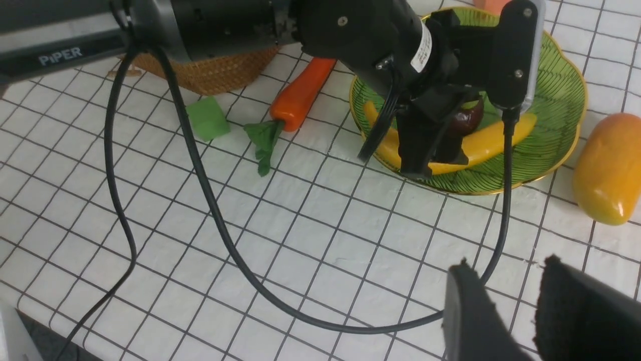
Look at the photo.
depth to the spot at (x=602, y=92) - 52.3 cm.
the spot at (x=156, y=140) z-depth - 57.0 cm.
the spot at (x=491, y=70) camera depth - 32.9 cm.
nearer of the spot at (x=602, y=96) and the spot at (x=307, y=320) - The spot at (x=307, y=320).
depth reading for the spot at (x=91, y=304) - 48.4 cm.
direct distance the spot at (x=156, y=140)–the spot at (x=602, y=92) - 53.2 cm.
